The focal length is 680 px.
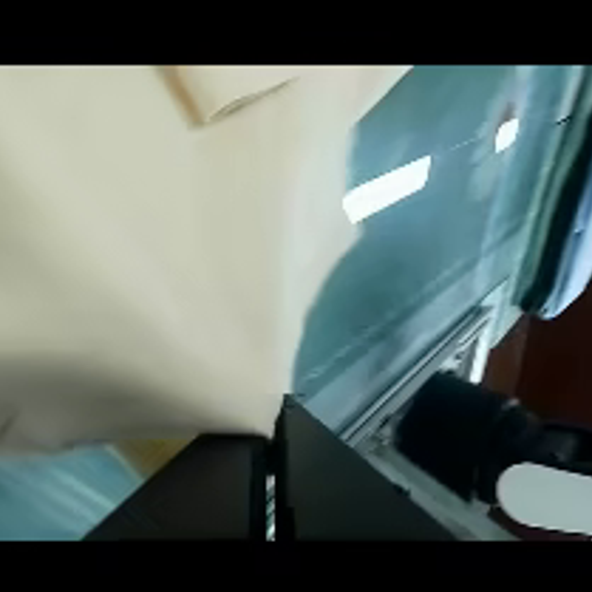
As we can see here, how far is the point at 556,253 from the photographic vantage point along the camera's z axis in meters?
0.859

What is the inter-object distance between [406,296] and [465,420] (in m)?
0.106

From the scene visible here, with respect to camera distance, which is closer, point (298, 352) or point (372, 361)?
point (298, 352)

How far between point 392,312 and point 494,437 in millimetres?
116

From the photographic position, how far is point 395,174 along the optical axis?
0.421 metres

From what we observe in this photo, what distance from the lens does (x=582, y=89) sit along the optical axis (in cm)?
72.4

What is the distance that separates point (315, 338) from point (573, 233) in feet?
1.778

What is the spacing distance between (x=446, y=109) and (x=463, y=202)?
115 millimetres

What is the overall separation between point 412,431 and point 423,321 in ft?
0.300

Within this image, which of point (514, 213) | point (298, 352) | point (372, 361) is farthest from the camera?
point (514, 213)

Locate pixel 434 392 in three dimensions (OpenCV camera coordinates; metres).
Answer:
(0.113, 0.079, 0.558)

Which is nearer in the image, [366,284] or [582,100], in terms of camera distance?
[366,284]

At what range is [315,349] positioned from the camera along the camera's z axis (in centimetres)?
41.3

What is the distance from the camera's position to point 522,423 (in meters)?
0.497

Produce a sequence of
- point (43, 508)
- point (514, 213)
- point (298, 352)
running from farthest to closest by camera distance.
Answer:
point (514, 213)
point (298, 352)
point (43, 508)

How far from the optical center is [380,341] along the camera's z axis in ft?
1.632

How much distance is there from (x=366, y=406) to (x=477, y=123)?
22.8 centimetres

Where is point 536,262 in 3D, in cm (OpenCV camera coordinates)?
(30.2, -4.3, 86.3)

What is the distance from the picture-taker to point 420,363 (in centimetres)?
58.5

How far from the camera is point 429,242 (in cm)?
51.6

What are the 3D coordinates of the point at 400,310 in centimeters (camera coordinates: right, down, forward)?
(7.8, 1.1, 51.2)

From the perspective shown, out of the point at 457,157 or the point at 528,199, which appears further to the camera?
the point at 528,199

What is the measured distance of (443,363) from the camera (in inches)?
24.04
